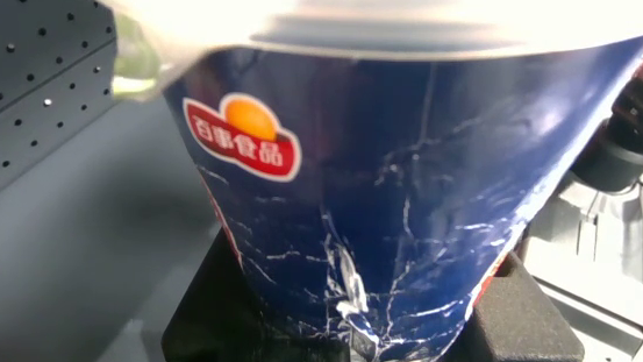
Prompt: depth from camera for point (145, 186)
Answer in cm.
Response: 31.1

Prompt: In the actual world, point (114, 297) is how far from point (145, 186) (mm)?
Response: 91

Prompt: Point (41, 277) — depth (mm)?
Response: 259

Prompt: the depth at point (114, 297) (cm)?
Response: 25.7

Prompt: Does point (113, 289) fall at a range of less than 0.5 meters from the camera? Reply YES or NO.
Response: YES.

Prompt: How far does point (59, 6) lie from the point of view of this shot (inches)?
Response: 11.0

